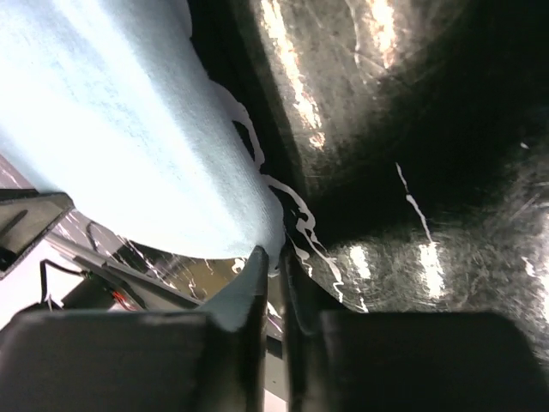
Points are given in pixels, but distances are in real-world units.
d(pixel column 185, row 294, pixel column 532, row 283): 282 millimeters
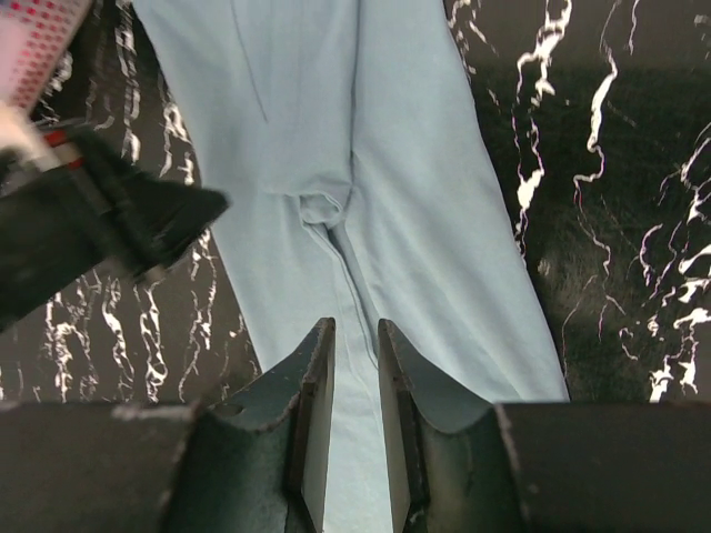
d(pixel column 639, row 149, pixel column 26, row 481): 339 millimeters
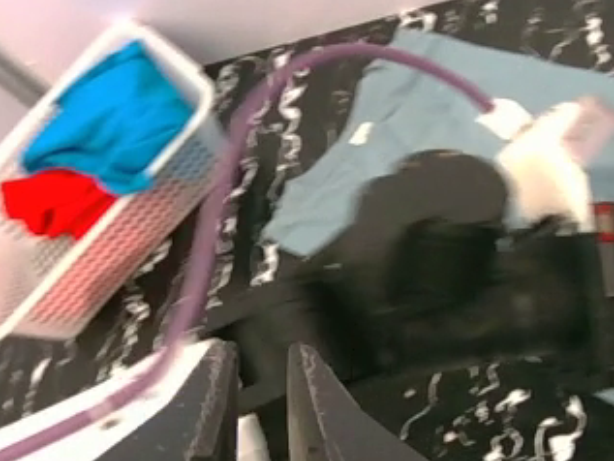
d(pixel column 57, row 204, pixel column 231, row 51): 275 millimeters
